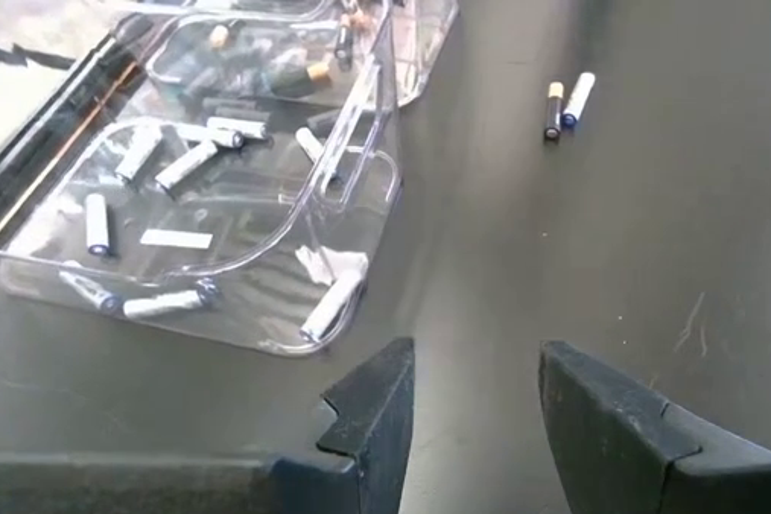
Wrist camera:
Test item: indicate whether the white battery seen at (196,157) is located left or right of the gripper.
left

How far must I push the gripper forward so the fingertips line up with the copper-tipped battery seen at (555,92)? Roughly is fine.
25 centimetres

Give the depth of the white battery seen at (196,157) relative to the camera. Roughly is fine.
32 centimetres

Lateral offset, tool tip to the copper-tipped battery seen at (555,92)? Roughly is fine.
7 centimetres right

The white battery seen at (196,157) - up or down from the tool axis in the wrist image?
up

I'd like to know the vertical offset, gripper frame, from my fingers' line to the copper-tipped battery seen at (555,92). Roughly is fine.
6 centimetres up

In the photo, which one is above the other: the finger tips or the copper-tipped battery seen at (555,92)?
the copper-tipped battery seen at (555,92)

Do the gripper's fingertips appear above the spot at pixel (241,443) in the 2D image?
yes

